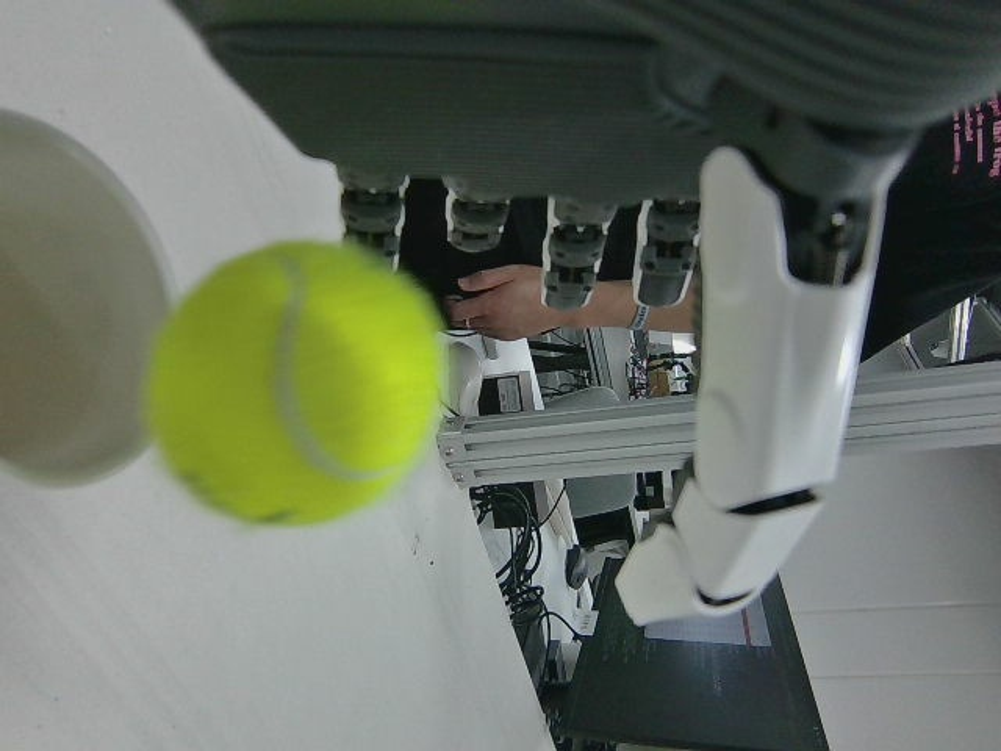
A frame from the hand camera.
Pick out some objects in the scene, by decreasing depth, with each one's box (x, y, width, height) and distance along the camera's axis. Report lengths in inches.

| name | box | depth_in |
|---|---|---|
| black desk | [558, 560, 271, 191] | 40.2 |
| white bowl | [0, 111, 169, 372] | 9.0 |
| yellow tennis ball | [147, 243, 294, 281] | 4.6 |

